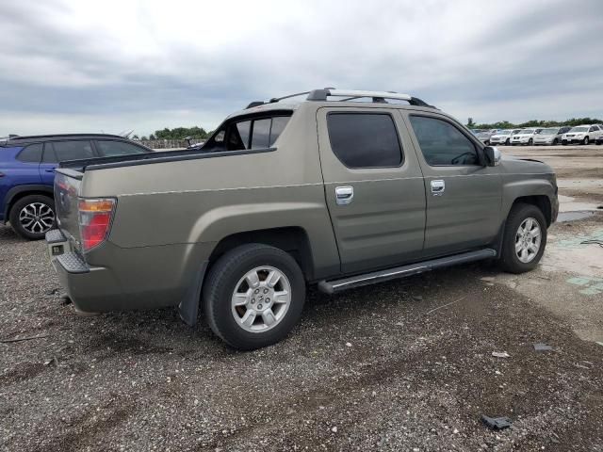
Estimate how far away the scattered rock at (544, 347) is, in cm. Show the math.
Opposite edges: (534, 347), (552, 347)
Physical span ≈ 13.5 cm
Span in pixels = 552 − 534 = 18 px
Focal length ≈ 460 px
Depth = focal length × physical span ÷ span in pixels = 460 × 13.5 ÷ 18 = 345.0 cm
